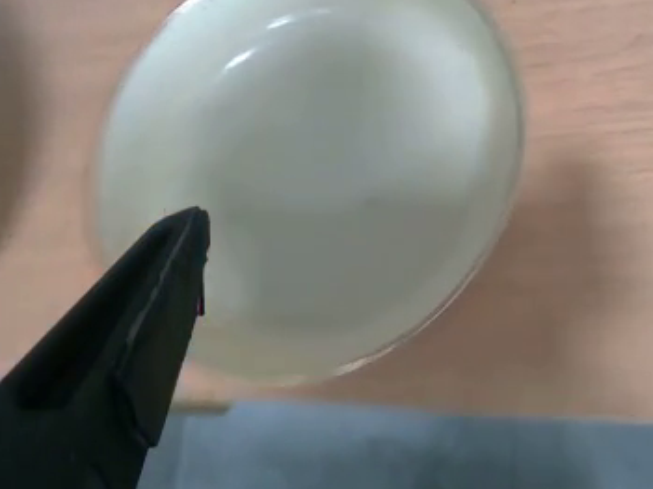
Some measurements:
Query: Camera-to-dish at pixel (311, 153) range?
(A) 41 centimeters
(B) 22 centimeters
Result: B
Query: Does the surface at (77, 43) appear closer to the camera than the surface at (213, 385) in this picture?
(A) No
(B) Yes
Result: A
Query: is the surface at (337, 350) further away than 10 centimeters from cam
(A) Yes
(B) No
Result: A
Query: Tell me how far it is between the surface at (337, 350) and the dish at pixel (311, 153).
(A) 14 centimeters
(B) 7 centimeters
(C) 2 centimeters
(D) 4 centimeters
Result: B
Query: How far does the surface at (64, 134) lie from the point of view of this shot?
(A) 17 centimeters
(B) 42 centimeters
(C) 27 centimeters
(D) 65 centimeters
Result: C
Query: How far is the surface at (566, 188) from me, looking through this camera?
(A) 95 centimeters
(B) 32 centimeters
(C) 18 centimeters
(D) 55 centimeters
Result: C
